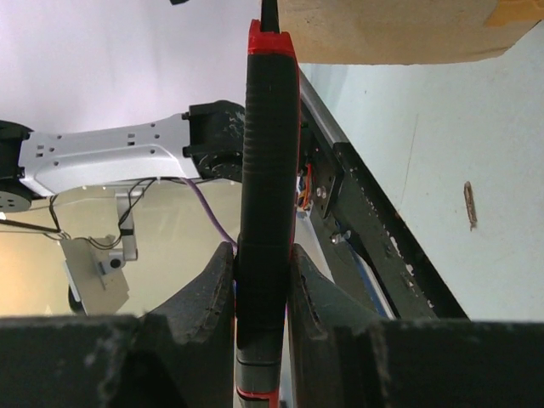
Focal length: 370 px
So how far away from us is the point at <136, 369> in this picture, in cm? 4cm
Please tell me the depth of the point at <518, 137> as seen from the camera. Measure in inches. 7in
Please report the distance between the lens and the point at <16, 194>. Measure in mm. 396mm
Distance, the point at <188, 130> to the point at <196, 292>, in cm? 34cm
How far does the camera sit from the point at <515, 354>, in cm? 4cm
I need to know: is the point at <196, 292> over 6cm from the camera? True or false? True
